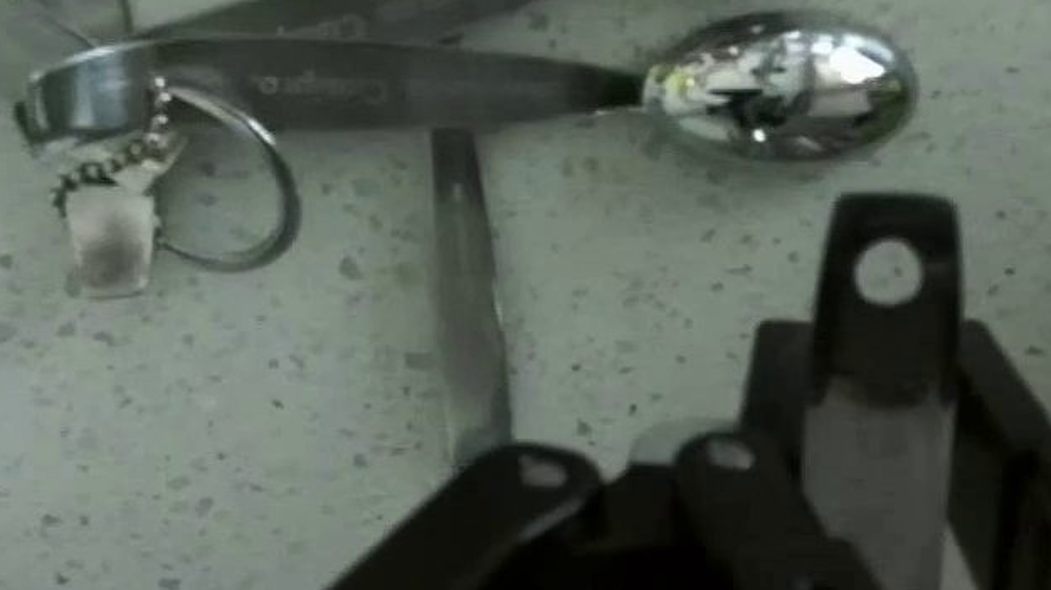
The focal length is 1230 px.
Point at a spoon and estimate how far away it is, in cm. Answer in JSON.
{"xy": [779, 89], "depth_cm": 20.1}
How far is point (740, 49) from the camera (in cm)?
19.8
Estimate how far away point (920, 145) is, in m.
0.220
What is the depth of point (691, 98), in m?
0.198
